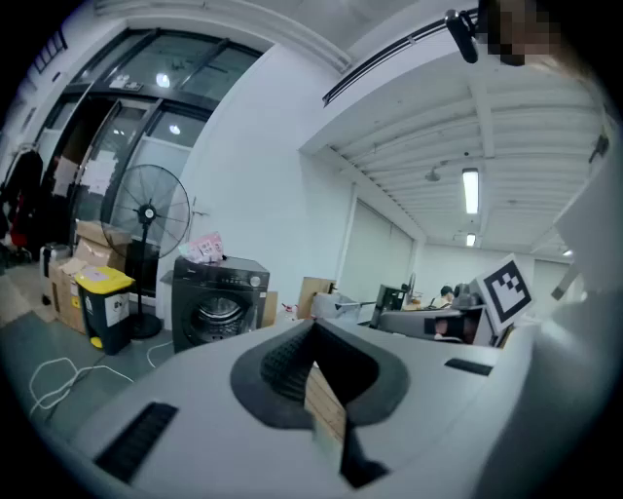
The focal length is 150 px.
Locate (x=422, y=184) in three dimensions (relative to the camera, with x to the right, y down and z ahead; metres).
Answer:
(1.919, -1.116, 2.070)

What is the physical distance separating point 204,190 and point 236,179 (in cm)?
34.0

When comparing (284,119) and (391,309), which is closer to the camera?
(284,119)

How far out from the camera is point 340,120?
114.1cm

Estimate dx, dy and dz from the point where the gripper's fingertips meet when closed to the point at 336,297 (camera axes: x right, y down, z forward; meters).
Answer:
(0.353, 0.678, 2.009)

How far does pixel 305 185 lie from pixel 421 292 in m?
5.215

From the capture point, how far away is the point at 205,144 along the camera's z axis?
3.696 ft

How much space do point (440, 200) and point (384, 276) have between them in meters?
2.174

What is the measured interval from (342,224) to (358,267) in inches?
40.47

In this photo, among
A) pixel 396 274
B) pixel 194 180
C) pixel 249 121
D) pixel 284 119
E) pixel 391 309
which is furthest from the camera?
pixel 396 274

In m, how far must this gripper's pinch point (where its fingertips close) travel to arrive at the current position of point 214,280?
0.866

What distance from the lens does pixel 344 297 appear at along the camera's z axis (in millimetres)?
2135

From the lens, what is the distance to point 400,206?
3.196 meters

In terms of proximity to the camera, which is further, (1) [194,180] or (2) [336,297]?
(2) [336,297]

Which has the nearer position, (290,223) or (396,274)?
(290,223)

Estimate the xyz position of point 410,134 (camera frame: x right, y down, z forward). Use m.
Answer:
(1.129, -1.326, 1.242)

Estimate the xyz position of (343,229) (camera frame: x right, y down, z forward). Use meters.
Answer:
(0.502, -0.316, 2.338)

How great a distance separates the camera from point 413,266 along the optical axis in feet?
14.199

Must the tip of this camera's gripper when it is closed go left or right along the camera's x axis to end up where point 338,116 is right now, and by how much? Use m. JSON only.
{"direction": "right", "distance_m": 0.239}

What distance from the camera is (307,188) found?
188.2cm

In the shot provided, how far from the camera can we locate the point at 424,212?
3048mm

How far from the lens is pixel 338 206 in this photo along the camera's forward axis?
7.354 feet

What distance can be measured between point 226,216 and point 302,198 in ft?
3.137

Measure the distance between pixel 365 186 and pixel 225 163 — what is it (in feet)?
7.418

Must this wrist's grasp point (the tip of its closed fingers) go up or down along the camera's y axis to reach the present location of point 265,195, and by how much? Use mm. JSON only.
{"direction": "up", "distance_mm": 666}

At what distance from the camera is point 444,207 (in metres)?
2.416

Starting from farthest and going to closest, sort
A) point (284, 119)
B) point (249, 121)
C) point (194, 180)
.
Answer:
point (284, 119), point (249, 121), point (194, 180)
